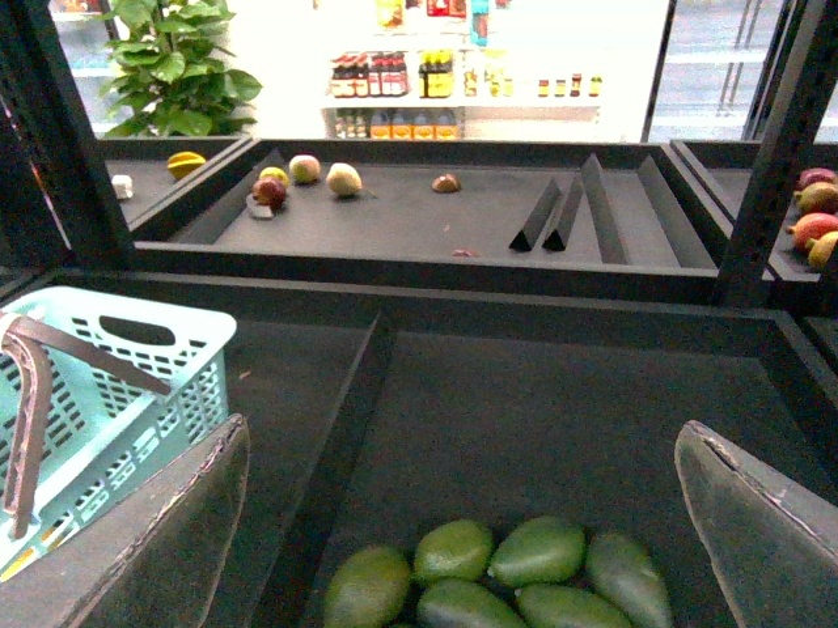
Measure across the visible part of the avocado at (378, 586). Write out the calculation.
True span ≈ 7.2 cm
Endpoints: (329, 586), (409, 586)
Span in pixels = 409 - 329 = 80 px
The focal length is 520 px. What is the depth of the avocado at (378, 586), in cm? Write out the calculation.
Distance from the camera = focal length × true span / span in pixels = 520 × 7.2 / 80 = 46.8 cm
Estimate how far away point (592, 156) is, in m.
1.465
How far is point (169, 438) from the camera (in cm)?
49.4
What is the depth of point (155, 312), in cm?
56.8
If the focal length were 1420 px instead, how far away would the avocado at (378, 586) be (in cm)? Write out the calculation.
Distance from the camera = focal length × true span / span in pixels = 1420 × 7.2 / 80 = 127.8 cm
